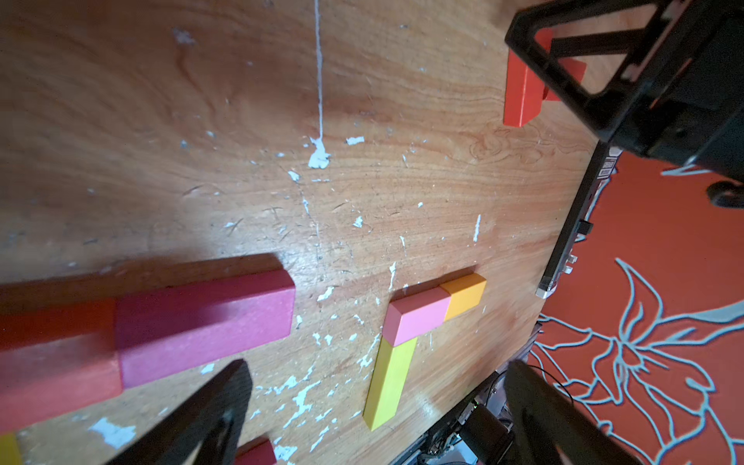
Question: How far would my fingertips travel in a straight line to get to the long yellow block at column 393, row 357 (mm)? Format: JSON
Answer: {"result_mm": 120}

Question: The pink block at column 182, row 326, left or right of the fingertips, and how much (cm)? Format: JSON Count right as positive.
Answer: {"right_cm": -7}

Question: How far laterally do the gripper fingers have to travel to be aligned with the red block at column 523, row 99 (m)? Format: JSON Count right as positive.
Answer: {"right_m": 0.10}

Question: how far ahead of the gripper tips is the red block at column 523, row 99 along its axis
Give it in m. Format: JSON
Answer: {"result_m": 0.14}

